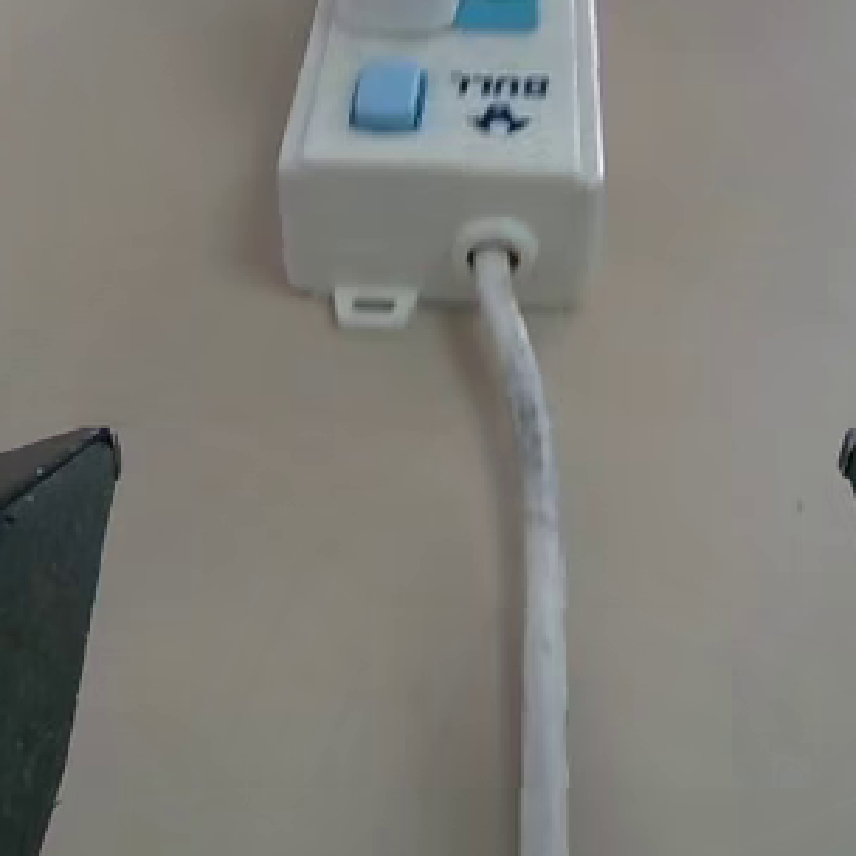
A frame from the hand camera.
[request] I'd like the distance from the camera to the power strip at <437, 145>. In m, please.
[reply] 0.198 m.
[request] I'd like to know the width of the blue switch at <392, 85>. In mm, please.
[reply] 13 mm.
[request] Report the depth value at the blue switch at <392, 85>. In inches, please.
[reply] 8.1 in.
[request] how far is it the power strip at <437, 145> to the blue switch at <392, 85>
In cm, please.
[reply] 1.6 cm.
